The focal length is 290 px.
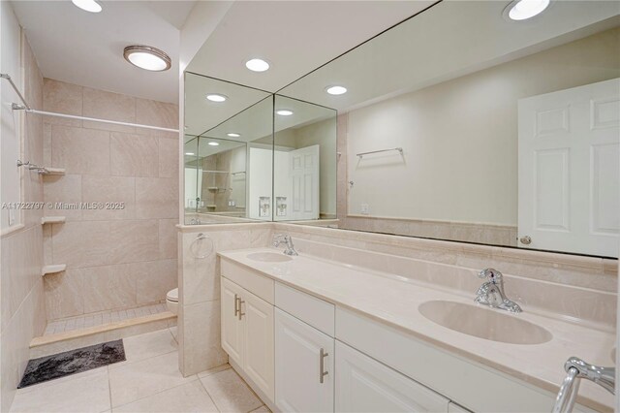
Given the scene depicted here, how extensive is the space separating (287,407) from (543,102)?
179cm

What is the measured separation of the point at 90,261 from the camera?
118 inches

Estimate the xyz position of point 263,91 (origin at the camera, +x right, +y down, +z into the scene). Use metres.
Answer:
(-0.41, -1.03, 2.58)

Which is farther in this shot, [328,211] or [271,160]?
[271,160]

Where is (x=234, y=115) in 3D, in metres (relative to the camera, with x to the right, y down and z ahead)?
(-0.71, -0.86, 2.72)

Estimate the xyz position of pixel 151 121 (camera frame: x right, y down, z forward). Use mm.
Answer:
(-1831, -980, 3314)

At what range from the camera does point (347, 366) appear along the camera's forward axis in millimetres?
1097

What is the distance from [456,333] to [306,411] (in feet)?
2.75

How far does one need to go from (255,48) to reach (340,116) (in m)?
0.73

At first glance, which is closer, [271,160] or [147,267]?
[271,160]

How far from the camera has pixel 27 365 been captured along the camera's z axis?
7.02 ft

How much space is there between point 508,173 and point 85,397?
108 inches

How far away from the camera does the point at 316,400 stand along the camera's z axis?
1236mm

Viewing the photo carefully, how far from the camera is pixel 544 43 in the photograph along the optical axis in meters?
1.18

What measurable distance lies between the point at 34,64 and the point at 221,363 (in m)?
2.86

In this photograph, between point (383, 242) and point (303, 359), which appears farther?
point (383, 242)

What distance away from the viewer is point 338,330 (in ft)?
3.72

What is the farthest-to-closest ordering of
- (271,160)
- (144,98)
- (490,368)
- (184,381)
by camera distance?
(144,98), (271,160), (184,381), (490,368)

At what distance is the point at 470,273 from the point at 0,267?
2.35 metres

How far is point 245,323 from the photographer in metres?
1.78

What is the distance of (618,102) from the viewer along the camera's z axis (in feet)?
3.17

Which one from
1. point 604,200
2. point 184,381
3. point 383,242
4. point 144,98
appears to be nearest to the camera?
point 604,200

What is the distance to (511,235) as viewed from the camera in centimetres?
119
